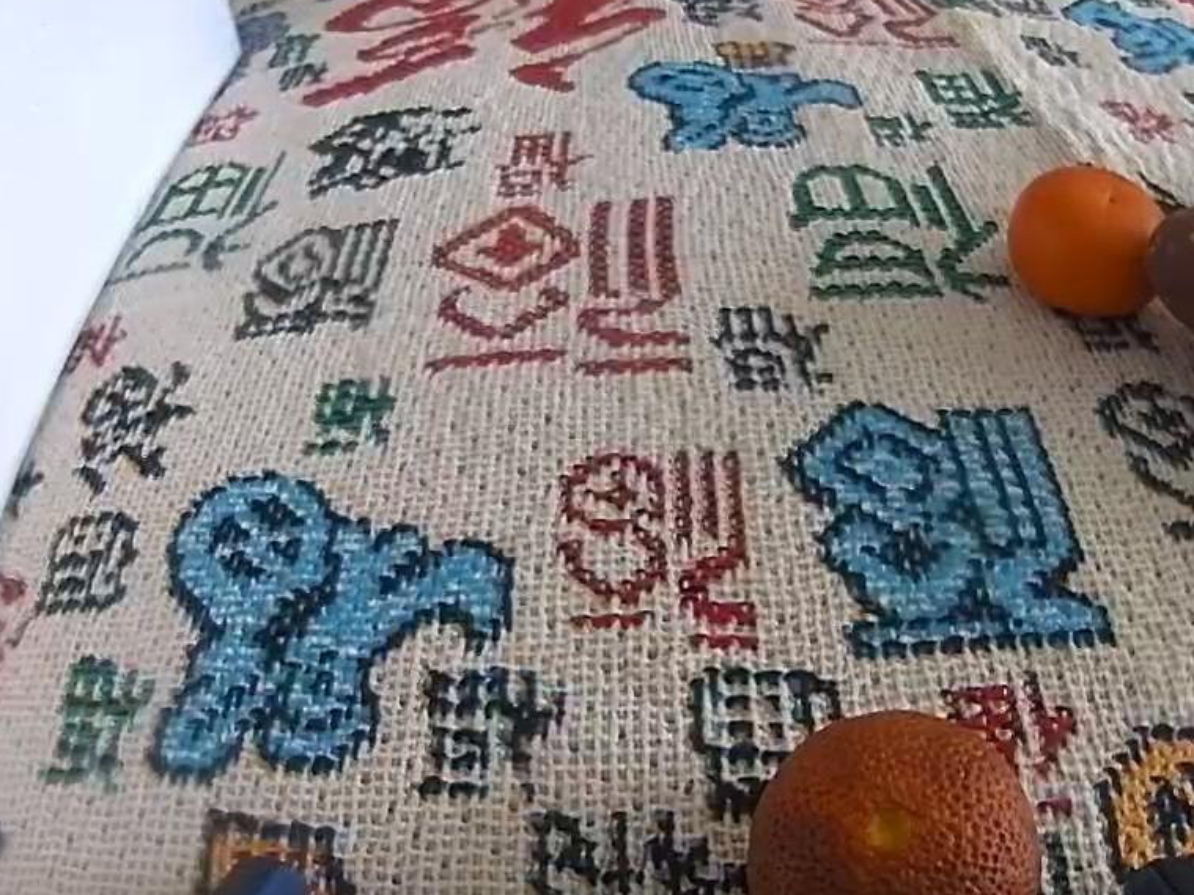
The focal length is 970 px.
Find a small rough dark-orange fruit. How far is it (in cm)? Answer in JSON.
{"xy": [897, 859], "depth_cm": 9.2}
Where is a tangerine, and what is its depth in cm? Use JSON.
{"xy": [1081, 228], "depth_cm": 16.4}
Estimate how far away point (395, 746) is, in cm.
12.7
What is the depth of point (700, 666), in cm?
13.4
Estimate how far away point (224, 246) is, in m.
0.206
